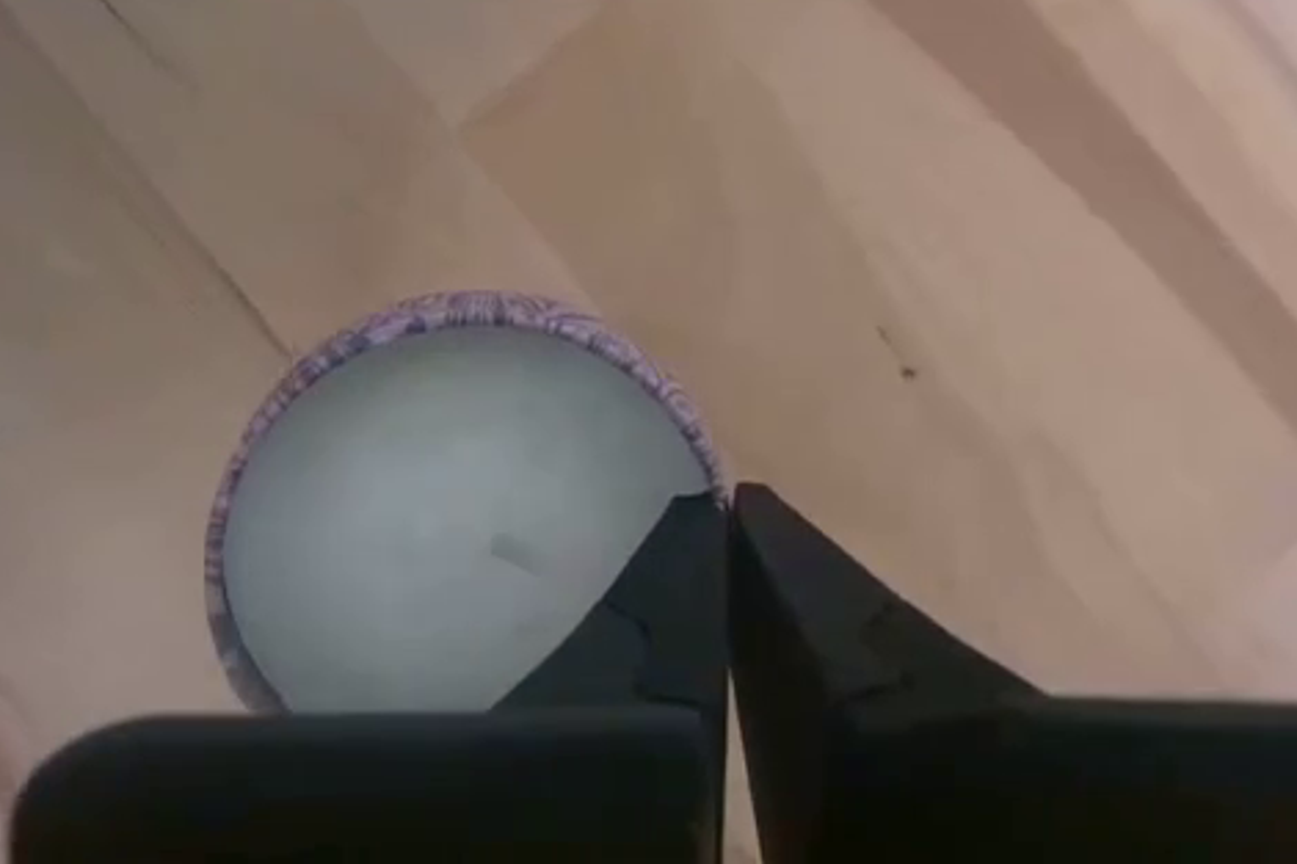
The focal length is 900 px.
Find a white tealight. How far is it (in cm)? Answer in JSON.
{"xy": [464, 476], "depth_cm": 11.5}
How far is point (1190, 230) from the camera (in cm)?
15.7
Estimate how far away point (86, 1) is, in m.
0.16
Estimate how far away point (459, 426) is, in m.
0.12
